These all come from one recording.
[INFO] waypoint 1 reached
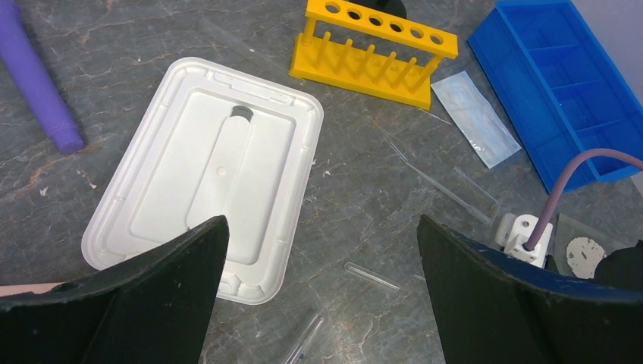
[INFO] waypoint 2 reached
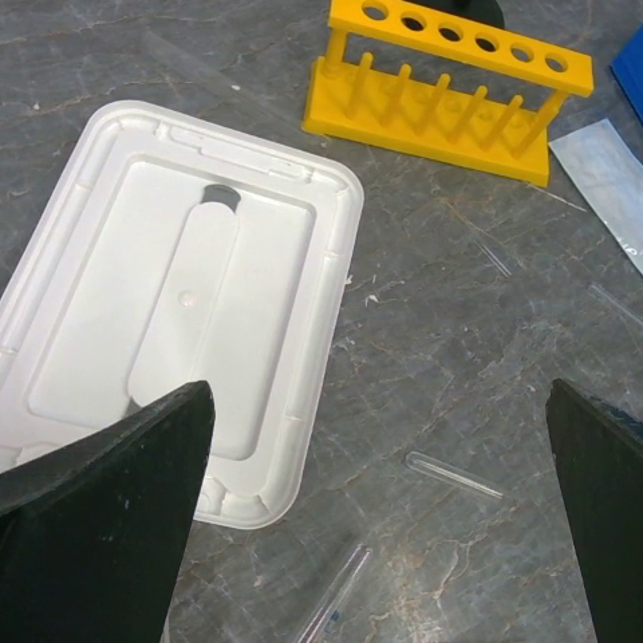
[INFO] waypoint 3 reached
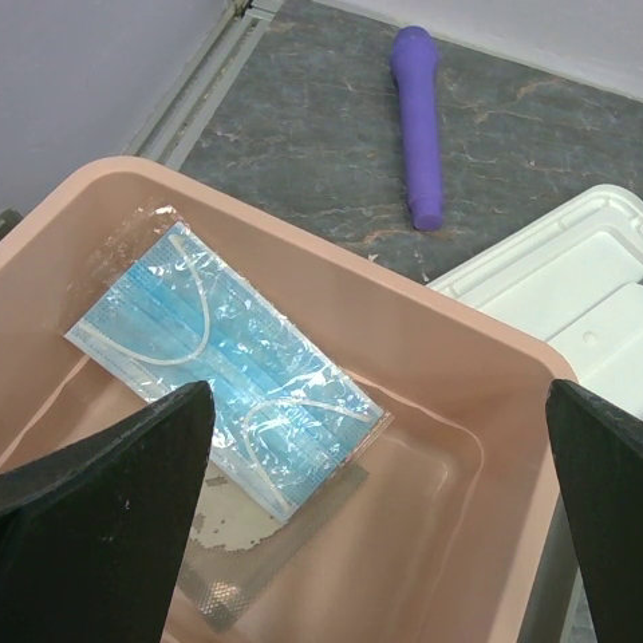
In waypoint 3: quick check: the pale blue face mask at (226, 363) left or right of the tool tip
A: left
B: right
A
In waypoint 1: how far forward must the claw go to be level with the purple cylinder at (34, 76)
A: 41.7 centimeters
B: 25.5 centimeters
B
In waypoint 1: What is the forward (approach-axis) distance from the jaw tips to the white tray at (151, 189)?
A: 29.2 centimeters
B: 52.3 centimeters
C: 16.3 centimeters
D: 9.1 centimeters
C
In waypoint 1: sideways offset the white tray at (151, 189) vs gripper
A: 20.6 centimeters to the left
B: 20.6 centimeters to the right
A
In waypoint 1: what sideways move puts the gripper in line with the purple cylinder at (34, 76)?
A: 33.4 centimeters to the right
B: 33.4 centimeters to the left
B
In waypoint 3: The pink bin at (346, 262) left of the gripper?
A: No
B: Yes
B
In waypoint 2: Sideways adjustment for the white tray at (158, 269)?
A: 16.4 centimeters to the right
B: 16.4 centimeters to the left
B
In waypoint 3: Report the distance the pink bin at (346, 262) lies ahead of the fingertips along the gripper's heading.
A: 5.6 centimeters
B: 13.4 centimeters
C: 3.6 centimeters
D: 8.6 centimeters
B
